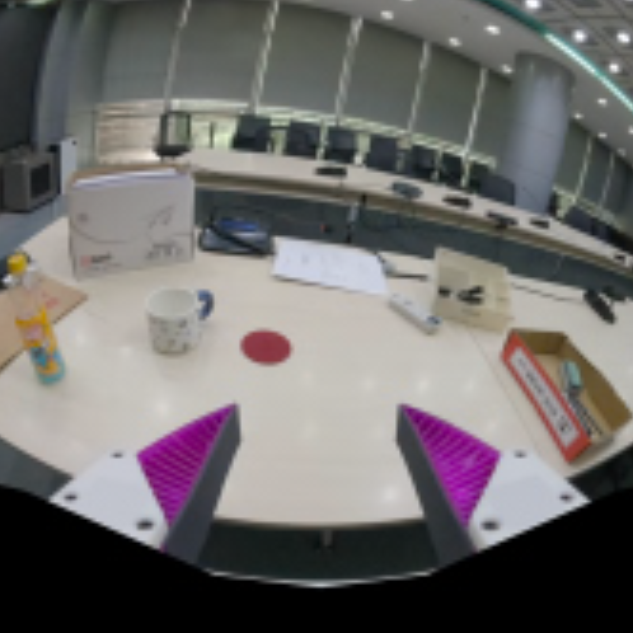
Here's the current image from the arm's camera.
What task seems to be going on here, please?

Possibly tabletop pick-and-place with a gripper

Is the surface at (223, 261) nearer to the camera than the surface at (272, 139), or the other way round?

the surface at (223, 261)

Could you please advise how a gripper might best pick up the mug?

Gently, by its handle or sides, keeping it upright

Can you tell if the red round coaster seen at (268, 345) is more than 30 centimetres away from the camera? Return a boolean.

true

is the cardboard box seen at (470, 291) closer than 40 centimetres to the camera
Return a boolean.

false

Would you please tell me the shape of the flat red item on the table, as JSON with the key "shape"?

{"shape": "round"}

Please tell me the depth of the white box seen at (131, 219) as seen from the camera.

64.1 centimetres

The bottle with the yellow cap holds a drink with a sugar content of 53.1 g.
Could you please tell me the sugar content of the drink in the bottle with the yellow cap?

53.1 g

